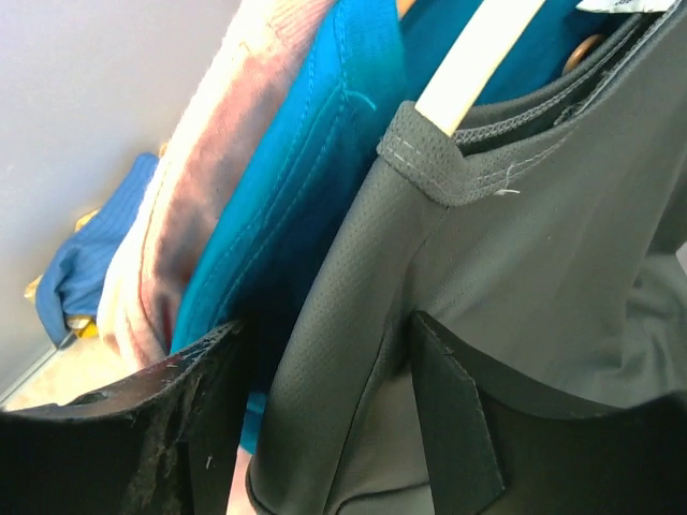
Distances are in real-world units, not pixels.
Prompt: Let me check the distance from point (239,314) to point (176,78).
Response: Best guess: 53.4 cm.

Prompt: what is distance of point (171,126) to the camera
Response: About 58.4 cm.

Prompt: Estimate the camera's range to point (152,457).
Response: Somewhere near 6.7 cm.

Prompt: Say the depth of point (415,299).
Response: Maybe 13.6 cm.

